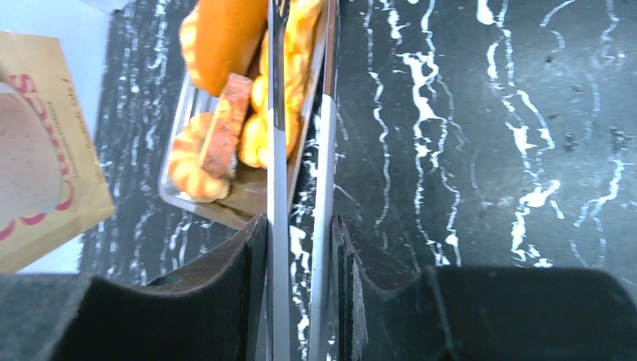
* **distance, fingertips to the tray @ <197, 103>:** 0.365 metres.
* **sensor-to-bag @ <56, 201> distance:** 0.308 metres.
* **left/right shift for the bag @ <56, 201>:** Left by 0.241 metres.
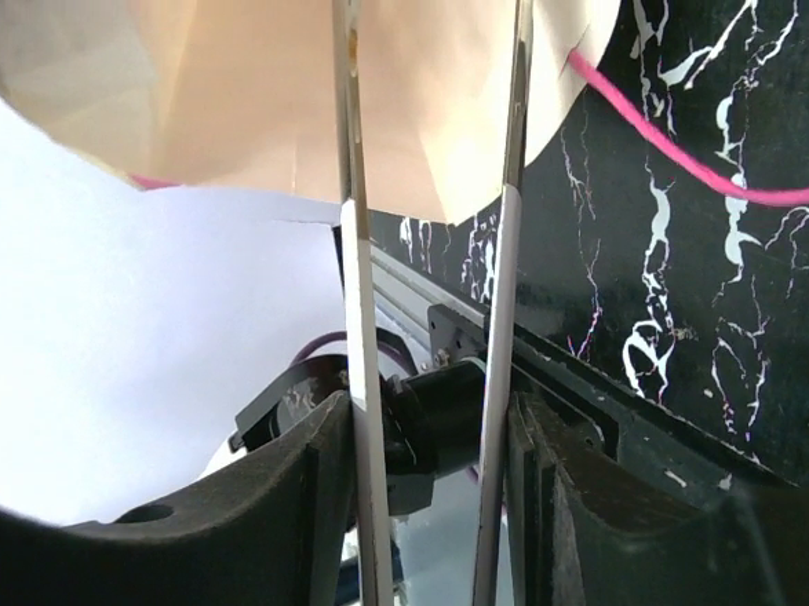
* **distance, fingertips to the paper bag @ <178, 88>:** 0.140 metres.
